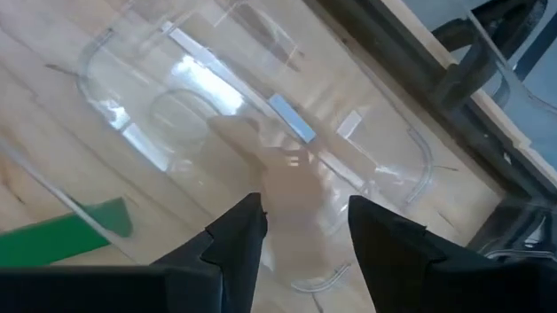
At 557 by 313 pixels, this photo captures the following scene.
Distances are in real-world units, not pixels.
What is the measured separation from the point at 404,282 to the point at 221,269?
4.2cm

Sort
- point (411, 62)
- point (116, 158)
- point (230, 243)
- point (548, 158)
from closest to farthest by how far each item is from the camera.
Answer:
1. point (230, 243)
2. point (116, 158)
3. point (411, 62)
4. point (548, 158)

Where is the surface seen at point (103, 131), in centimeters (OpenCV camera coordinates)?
(-11.1, -1.6, 18.2)

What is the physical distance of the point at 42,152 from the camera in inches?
6.95

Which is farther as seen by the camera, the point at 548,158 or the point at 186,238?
the point at 548,158

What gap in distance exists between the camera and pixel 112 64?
0.591ft

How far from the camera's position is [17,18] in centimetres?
17.0

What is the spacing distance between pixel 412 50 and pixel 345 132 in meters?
0.075

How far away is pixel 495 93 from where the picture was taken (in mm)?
219

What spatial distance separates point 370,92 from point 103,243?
0.667 ft

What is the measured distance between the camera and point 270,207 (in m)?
0.202

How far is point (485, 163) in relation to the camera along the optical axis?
0.758ft

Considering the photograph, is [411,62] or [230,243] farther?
[411,62]

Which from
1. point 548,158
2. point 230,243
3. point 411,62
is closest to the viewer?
point 230,243

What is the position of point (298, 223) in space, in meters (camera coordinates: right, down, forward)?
(0.014, 0.048, 0.207)

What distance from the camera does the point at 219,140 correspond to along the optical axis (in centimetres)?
19.4

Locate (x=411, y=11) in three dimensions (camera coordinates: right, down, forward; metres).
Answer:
(0.098, -0.107, 0.208)

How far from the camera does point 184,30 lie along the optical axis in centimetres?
18.6

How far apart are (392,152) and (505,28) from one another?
0.112 meters

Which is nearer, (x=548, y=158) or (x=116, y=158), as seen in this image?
(x=116, y=158)

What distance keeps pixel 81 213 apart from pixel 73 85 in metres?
0.080

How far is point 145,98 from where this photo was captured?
18.5cm

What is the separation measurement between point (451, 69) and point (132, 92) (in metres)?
0.216
